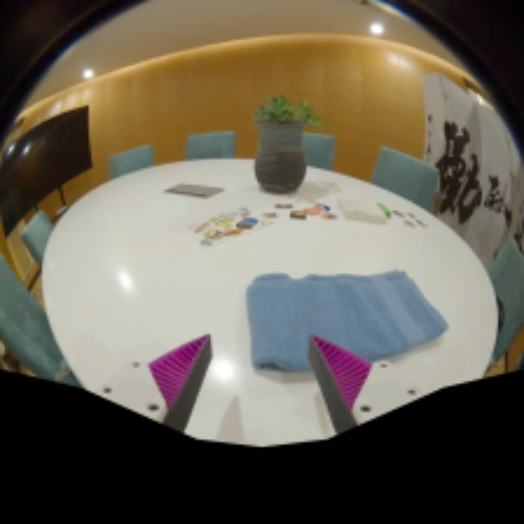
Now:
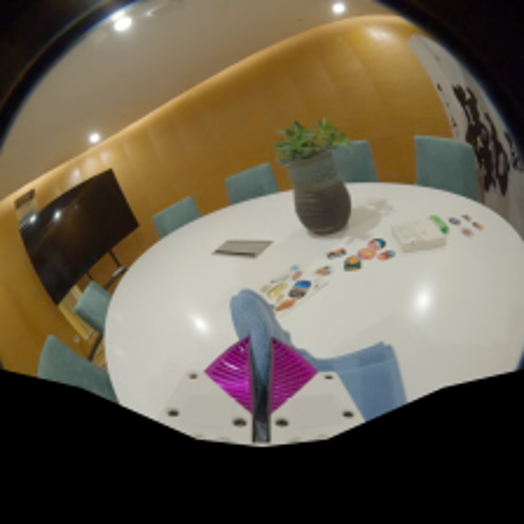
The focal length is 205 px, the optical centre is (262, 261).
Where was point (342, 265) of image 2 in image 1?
[288, 214]
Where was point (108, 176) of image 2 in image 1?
[83, 112]
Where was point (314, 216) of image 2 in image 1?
[270, 173]
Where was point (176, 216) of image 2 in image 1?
[131, 161]
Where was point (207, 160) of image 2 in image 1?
[174, 117]
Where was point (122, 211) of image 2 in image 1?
[82, 150]
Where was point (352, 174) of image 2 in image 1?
[310, 159]
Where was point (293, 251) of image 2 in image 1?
[243, 198]
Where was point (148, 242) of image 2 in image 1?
[95, 186]
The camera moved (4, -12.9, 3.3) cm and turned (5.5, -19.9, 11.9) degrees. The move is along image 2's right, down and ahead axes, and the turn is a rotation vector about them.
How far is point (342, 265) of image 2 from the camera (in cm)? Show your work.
Same point in image 1: (288, 214)
Lens distortion: small
With the camera's turn undone = (288, 214) rotated by (-5.5, 19.9, -11.9) degrees = (355, 218)
Shift in y = 218 − 265 = -47 px
Pixels from centre = 218 − 261 = -43 px
Depth = (focal length × move down − pixels from centre × move ahead) / shift = (205 × (-12.9) − (-43) × 3.3) / (-47) = (-2644.5 − (-141.9)) / (-47) = -2502.6 / (-47) = 53.2 cm
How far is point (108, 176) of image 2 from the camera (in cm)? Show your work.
Same point in image 1: (83, 112)
Lens distortion: too large to triangulate
Depth by eye ≈ 222.0 cm
